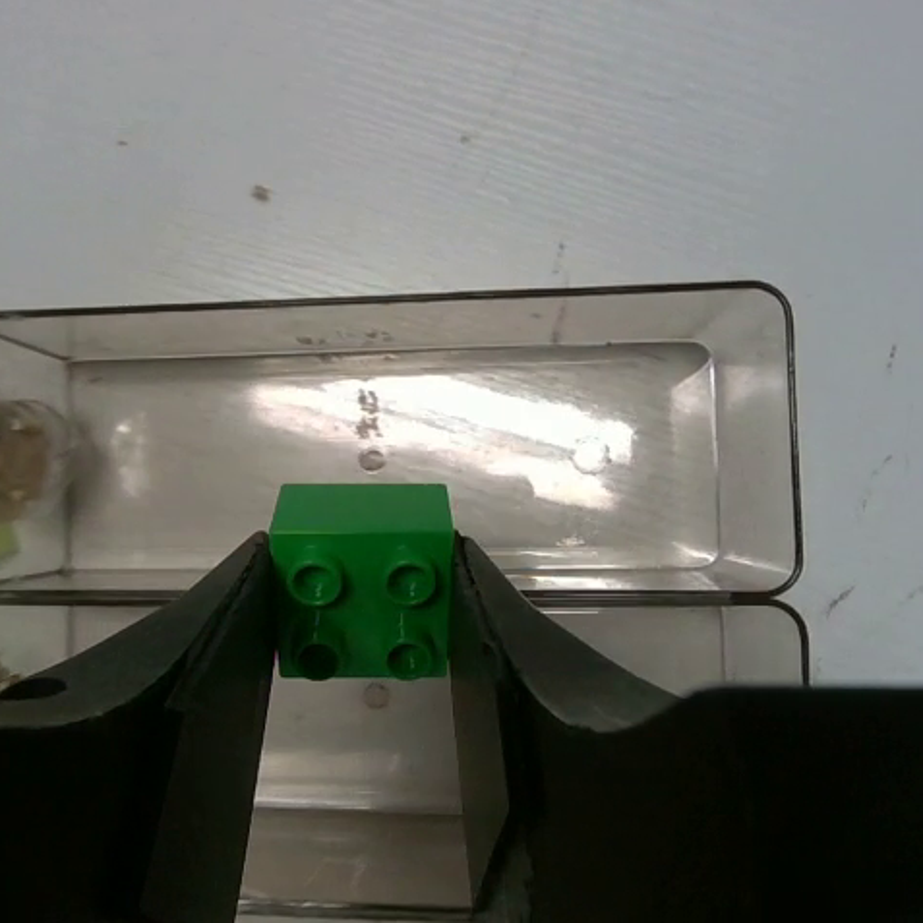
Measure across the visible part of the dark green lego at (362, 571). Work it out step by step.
Real size: about 3.5 cm
Endpoints: (362, 484), (362, 676)
Apparent size = 676 - 484 = 192 px
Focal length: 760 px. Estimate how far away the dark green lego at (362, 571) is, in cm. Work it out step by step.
Distance = focal length * real size / apparent size = 760 * 3.5 / 192 = 13.9 cm
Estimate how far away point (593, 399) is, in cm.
24.9
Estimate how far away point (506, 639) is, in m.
0.094
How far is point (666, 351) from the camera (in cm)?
24.7
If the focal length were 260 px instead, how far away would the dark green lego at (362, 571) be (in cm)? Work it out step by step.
Distance = focal length * real size / apparent size = 260 * 3.5 / 192 = 4.7 cm
